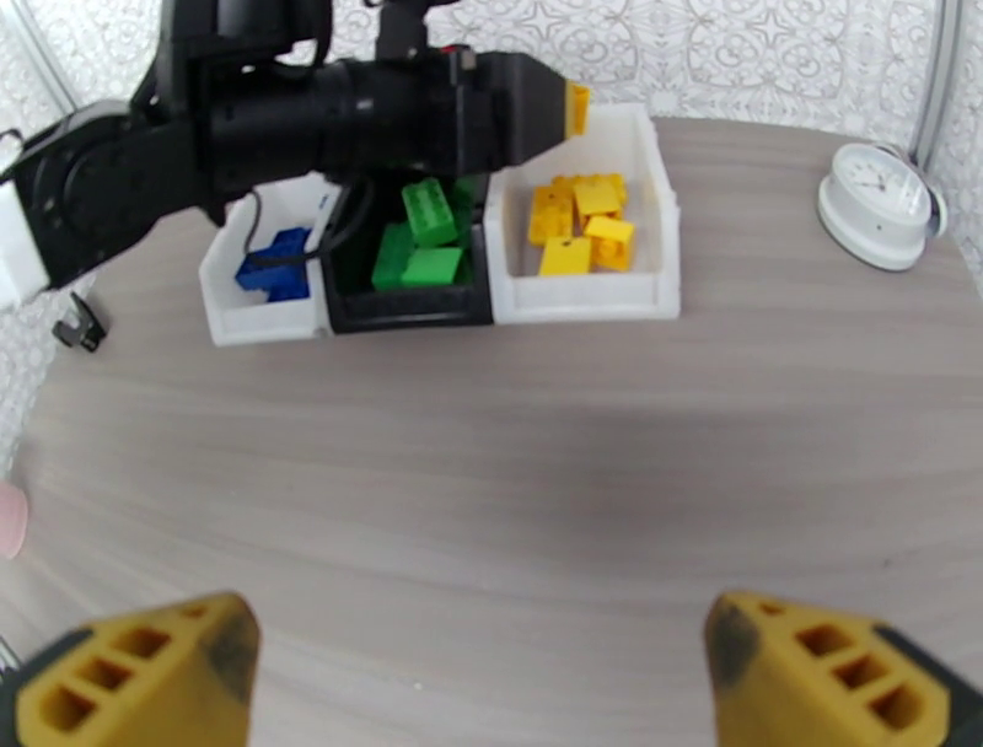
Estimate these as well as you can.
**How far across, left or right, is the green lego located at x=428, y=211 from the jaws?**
left: 1.8 inches

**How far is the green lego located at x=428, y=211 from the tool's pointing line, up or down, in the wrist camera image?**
up: 0.9 inches

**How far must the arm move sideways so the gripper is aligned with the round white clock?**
right: 12.1 inches

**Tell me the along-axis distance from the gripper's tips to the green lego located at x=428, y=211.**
13.2 inches

